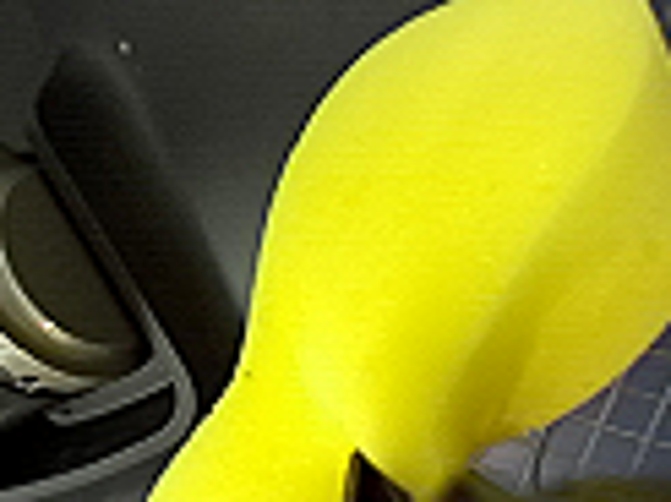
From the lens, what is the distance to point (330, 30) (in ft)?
0.724

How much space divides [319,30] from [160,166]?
0.107 metres

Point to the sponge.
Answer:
[471,270]

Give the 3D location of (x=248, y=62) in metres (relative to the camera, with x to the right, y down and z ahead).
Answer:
(-0.043, -0.093, 0.235)

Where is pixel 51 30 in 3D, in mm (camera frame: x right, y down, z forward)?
(-155, -121, 253)

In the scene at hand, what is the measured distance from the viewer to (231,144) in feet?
0.803

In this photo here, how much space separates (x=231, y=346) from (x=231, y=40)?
0.539 feet

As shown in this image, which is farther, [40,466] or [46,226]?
[40,466]

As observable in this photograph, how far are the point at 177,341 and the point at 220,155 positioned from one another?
0.100 meters

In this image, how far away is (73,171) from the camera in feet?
0.751

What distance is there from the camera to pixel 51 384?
0.696ft

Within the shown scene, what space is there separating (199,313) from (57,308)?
2.83 inches

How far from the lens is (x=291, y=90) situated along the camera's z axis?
23.1 centimetres

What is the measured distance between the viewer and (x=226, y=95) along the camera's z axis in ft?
0.789

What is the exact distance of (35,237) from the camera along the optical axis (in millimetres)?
211

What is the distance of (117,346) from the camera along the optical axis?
22.8 centimetres

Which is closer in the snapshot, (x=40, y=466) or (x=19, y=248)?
(x=19, y=248)
